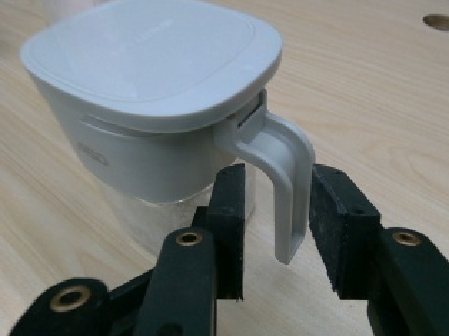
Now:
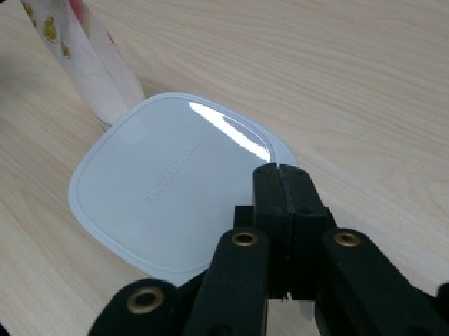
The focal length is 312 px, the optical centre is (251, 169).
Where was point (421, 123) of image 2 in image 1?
[399, 107]
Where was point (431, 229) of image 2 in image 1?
[414, 195]
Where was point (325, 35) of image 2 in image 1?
[307, 35]
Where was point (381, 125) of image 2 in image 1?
[361, 106]
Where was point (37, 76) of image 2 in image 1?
[11, 46]
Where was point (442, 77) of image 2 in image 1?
[417, 73]
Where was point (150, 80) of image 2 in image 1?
hidden
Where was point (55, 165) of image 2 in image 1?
[13, 121]
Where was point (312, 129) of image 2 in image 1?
[293, 105]
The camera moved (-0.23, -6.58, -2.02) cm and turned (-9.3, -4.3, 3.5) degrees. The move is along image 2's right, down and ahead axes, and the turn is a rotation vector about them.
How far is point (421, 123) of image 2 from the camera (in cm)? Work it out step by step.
In image 1: (399, 107)
Lens distortion: small
Corrected for the turn = (399, 107) rotated by (9.3, 4.3, -3.5) degrees = (431, 38)
Disparity in y = 38 - 123 = -85 px
Pixels from centre = 38 - 169 = -131 px
Depth = (focal length * move down - pixels from centre * move ahead) / disparity = (312 * (-6.58) - (-131) * (-2.02)) / (-85) = (-2052.96 - 264.62) / (-85) = -2317.58 / (-85) = 27.3 cm
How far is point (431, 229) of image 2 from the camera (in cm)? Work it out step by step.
In image 1: (414, 195)
Lens distortion: small
Corrected for the turn = (414, 195) rotated by (9.3, 4.3, -3.5) degrees = (445, 133)
Disparity in y = 133 - 229 = -96 px
Pixels from centre = 133 - 169 = -36 px
Depth = (focal length * move down - pixels from centre * move ahead) / disparity = (312 * (-6.58) - (-36) * (-2.02)) / (-96) = (-2052.96 - 72.72) / (-96) = -2125.68 / (-96) = 22.1 cm
